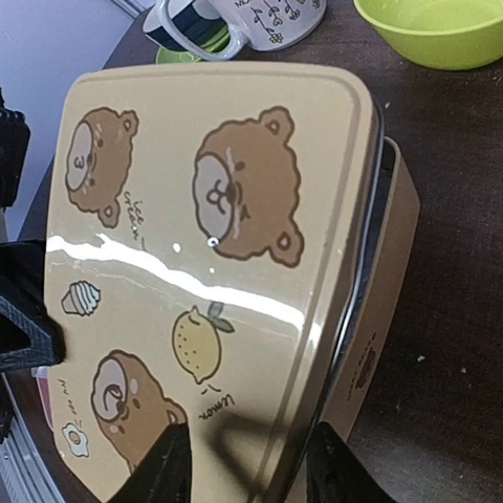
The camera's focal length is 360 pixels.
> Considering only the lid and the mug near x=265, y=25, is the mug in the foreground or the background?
the background
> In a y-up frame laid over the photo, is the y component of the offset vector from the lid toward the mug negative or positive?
positive
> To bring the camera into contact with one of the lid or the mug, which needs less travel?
the lid
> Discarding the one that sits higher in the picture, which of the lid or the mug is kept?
the lid
